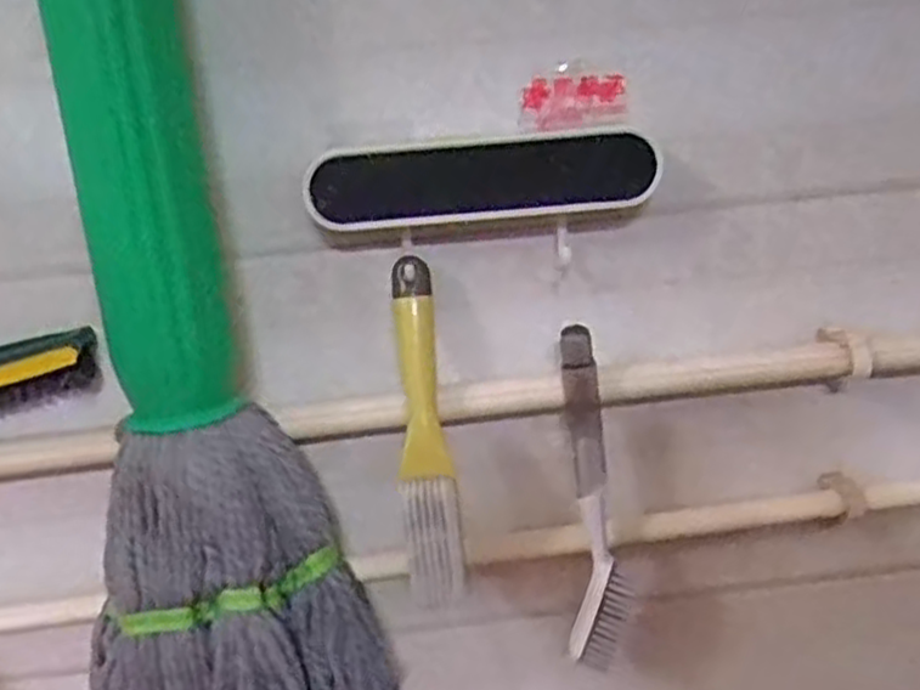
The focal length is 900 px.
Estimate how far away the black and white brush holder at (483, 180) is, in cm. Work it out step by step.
Endpoints: (303, 195), (663, 167)
True size ≈ 23.2 cm
Apparent size = √((663 - 303)² + (195 - 167)²) = 361 px
Depth = focal length · true size / apparent size = 900 · 23.2 / 361 = 57.8 cm
